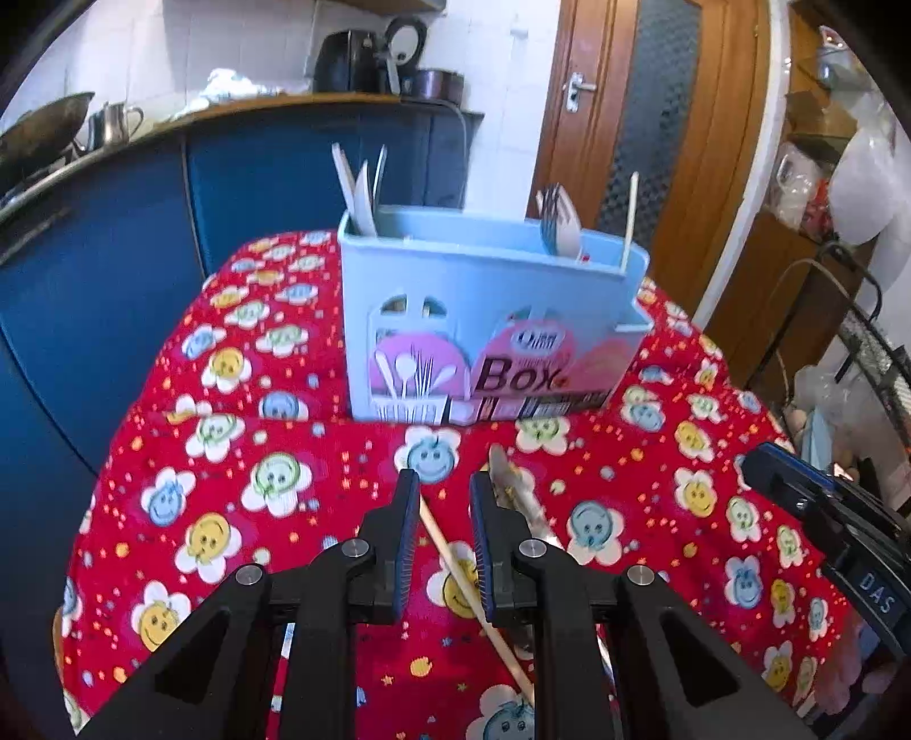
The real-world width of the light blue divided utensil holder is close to 122 millimeters.
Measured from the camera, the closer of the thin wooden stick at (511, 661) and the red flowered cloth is the thin wooden stick.
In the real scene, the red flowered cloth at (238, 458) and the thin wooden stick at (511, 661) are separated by 177 millimeters, point to point.
